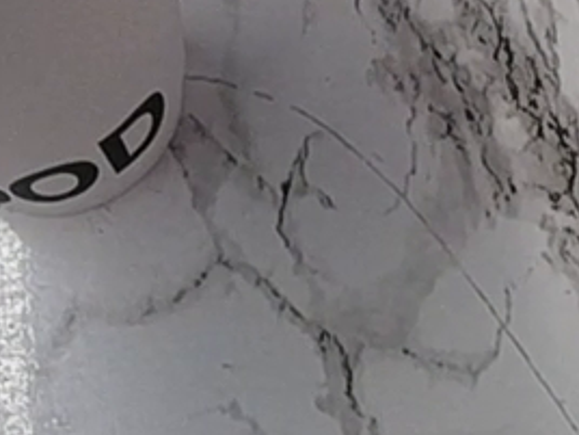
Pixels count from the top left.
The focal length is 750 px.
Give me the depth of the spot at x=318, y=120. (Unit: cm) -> 18.5cm
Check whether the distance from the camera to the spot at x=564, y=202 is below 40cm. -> Yes
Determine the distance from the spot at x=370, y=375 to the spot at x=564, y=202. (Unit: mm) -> 64mm
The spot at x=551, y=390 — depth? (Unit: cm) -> 15.8cm
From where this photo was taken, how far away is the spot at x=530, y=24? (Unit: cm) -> 19.2cm
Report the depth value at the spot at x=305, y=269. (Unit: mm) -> 171mm
